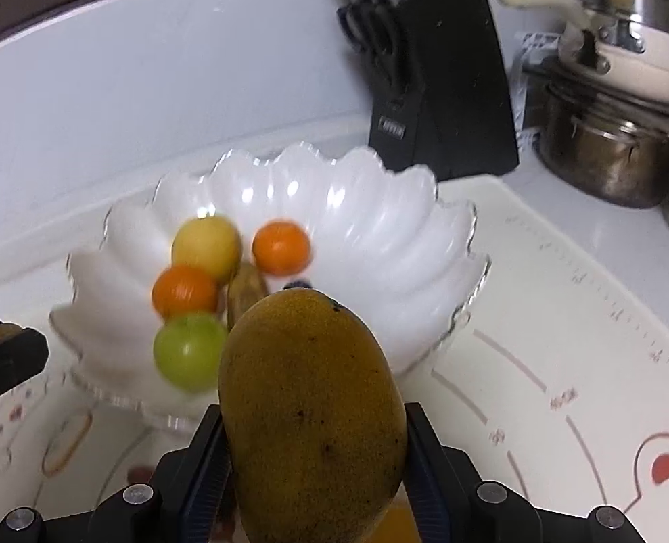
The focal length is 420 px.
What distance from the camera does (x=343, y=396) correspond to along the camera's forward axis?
3.75 inches

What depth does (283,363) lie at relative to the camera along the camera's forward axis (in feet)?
0.326

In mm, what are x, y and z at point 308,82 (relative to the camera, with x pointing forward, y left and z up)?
(427, 27, 209)

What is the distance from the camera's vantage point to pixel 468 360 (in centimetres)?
26.2

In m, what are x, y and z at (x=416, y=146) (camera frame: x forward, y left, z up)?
(0.385, -0.079, 0.121)

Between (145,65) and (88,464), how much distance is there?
35.4 cm

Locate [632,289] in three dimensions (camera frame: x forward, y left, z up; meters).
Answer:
(0.303, -0.265, -0.011)

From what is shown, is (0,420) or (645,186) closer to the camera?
(0,420)

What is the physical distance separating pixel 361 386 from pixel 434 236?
0.214 metres

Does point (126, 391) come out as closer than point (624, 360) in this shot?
Yes

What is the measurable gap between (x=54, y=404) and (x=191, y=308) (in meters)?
0.133

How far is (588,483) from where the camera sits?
183mm

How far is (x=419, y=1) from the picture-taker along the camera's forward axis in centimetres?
29.8

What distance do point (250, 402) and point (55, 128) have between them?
0.395 m

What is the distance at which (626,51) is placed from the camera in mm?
323

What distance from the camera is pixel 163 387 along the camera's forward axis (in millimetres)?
232

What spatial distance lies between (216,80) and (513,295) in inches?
13.60

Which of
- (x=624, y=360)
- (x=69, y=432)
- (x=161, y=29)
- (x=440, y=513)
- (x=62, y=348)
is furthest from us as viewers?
(x=161, y=29)

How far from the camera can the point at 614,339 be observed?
26.2 centimetres

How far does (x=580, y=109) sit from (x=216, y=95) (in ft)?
1.322

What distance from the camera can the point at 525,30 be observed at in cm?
42.0

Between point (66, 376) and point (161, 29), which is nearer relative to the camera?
point (66, 376)

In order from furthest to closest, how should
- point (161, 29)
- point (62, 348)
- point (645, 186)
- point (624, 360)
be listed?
point (645, 186)
point (161, 29)
point (62, 348)
point (624, 360)
